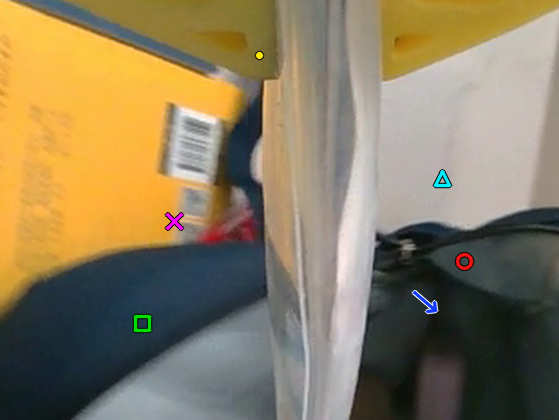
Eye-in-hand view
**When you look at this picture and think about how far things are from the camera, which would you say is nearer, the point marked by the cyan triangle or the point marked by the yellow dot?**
Going with the point marked by the yellow dot.

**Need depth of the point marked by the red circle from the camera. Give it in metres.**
About 0.298 metres from the camera.

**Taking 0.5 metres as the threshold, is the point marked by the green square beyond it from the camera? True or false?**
false

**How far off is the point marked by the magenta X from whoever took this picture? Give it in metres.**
Depth: 0.361 metres.

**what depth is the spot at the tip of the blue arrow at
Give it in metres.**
That's 0.318 metres.

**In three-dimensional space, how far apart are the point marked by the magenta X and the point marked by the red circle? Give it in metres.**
Best guess: 0.146 metres.

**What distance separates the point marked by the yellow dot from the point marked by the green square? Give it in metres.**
Around 0.162 metres.

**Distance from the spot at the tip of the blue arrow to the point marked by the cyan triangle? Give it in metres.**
Straight line: 0.289 metres.

